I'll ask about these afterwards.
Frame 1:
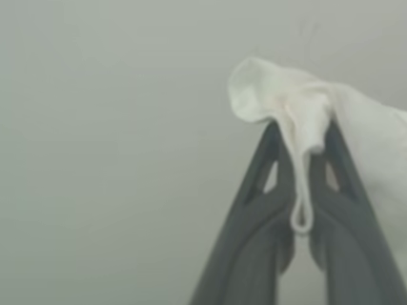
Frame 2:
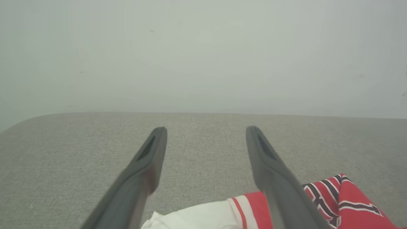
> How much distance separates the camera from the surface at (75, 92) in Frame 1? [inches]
17.1 inches
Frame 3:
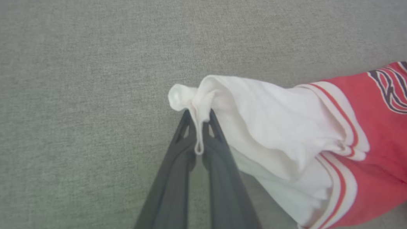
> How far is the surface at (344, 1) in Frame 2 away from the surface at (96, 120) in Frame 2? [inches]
27.0 inches
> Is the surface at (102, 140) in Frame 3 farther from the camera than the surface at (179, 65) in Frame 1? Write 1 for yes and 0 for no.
0
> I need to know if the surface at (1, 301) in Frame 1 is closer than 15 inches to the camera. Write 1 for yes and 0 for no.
0
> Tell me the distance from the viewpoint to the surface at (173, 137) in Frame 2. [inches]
14.6 inches
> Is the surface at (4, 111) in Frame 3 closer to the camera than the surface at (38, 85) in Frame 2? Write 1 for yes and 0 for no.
1
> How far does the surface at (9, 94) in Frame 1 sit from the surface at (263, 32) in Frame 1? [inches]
8.9 inches
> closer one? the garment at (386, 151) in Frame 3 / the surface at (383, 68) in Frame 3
the garment at (386, 151) in Frame 3
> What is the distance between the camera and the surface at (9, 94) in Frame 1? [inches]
17.5 inches
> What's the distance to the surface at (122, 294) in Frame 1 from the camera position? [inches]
21.4 inches
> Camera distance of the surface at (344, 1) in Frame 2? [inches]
19.8 inches
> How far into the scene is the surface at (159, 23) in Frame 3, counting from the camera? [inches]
7.1 inches
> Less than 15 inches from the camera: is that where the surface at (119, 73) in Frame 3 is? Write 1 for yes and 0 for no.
1
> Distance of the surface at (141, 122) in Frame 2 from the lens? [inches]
16.7 inches
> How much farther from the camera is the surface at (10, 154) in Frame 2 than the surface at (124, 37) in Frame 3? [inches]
6.1 inches
